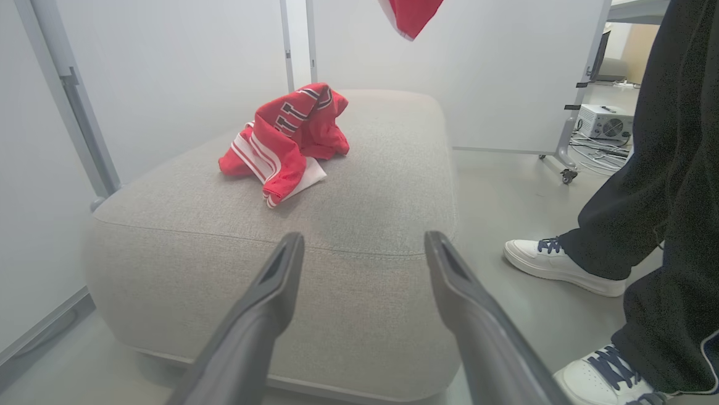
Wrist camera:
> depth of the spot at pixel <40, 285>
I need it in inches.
Roughly 21.7 in from the viewpoint.
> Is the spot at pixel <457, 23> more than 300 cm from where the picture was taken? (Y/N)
N
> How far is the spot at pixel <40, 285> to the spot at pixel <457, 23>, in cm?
They're about 137.2 cm apart.
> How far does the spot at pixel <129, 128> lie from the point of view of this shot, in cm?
It's roughly 69.9 cm from the lens.
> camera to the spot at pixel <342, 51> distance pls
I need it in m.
Somewhere near 1.218 m.
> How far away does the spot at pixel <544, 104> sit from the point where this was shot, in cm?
Depth: 115.3 cm.
